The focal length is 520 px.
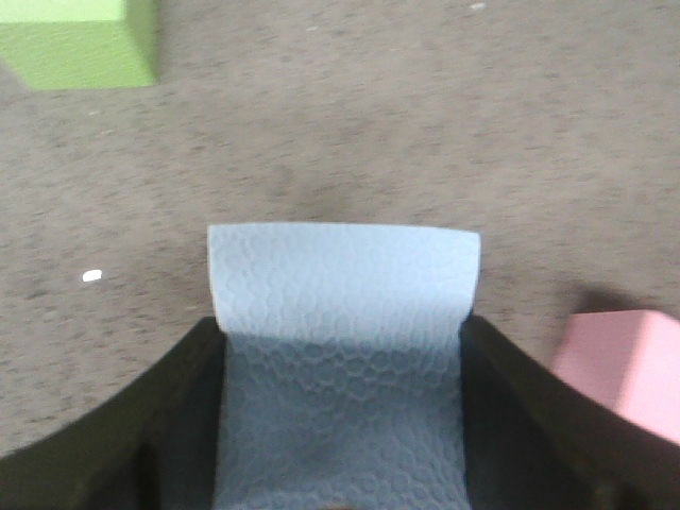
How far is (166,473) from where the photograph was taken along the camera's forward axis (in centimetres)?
7.6

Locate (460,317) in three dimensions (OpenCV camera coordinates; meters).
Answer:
(0.025, 0.018, 0.110)

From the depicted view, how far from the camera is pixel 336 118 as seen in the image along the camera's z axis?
0.286m

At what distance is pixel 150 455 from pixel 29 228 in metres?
0.227

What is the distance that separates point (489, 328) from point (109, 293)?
0.205 metres

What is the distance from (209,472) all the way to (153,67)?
0.234 meters

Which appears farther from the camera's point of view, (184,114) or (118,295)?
(184,114)

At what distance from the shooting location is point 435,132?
0.291 metres

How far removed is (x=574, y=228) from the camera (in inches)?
11.33

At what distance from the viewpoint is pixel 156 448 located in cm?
7.2

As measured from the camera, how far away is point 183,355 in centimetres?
9.7

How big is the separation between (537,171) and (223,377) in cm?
23.8

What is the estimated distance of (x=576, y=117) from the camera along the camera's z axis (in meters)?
0.301

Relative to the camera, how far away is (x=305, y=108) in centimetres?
28.5

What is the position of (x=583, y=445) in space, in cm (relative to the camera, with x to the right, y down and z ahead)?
(3.2, 2.8, 6.9)

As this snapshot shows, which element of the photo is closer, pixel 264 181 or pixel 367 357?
pixel 367 357

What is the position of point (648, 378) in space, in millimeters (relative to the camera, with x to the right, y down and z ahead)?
(125, 60, 214)

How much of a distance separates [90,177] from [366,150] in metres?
0.142

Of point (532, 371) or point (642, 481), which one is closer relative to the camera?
point (642, 481)

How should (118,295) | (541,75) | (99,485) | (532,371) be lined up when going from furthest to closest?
(541,75), (118,295), (532,371), (99,485)

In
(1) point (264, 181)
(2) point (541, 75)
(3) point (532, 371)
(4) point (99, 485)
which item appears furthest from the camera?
(2) point (541, 75)

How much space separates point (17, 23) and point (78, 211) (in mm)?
89

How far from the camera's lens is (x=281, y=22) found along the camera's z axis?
0.963ft
